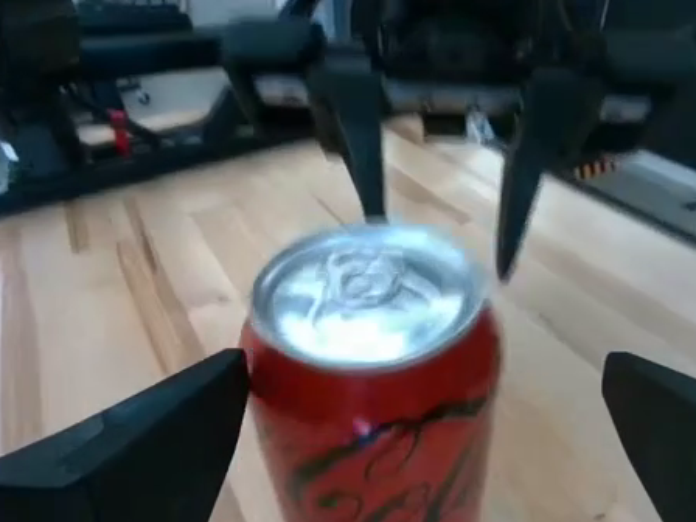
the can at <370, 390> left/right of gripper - Left
